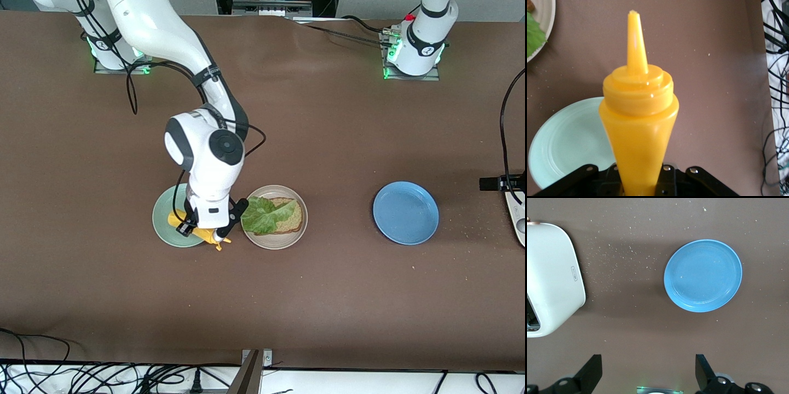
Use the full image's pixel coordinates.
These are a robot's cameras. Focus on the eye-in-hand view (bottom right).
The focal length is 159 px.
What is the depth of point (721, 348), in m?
0.54
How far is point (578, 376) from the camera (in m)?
0.11
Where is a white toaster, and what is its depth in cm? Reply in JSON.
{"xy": [551, 275], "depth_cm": 32.0}
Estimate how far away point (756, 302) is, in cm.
45.6
